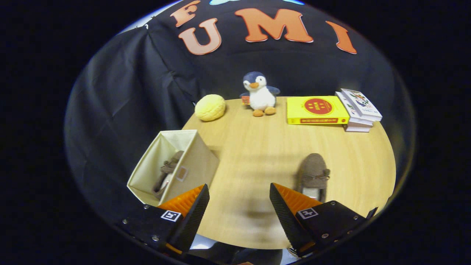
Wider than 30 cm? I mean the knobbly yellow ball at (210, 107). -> no
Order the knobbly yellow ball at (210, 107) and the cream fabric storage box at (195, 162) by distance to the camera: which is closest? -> the cream fabric storage box
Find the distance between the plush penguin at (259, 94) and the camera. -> ~19.0 in
